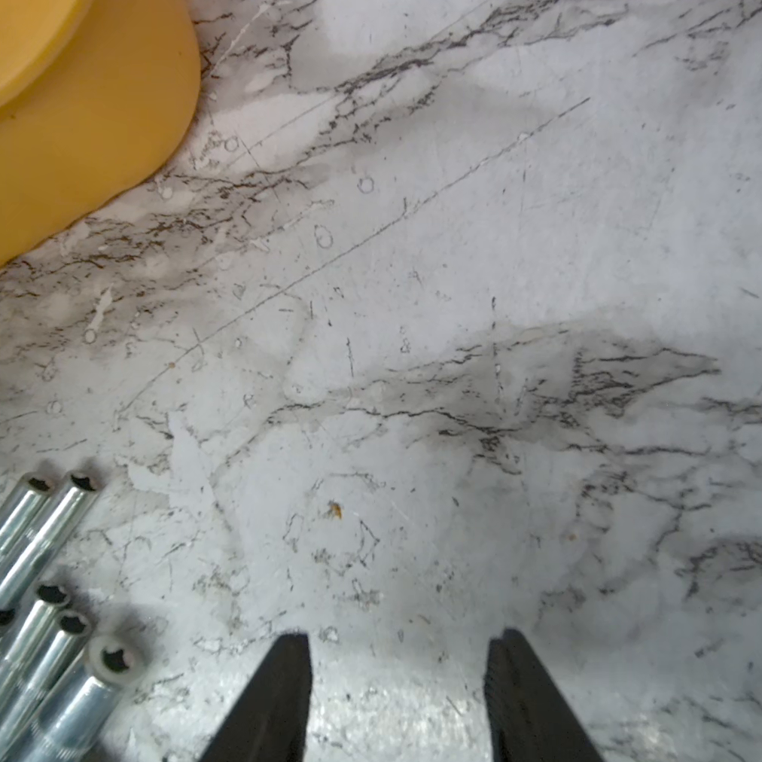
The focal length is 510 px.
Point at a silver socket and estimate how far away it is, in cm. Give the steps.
Pixel: (77, 706)
Opposite edges: (39, 708), (92, 745)
Span in the image = sqrt((92 - 39)^2 + (745 - 708)^2) = 65 px
Actual span: about 1.9 cm
Depth = focal length * actual span / span in the image = 510 * 1.9 / 65 = 14.9 cm
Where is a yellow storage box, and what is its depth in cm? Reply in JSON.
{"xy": [22, 54], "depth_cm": 12.2}
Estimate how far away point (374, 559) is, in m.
0.156
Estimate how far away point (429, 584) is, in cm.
15.2
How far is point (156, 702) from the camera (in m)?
0.164
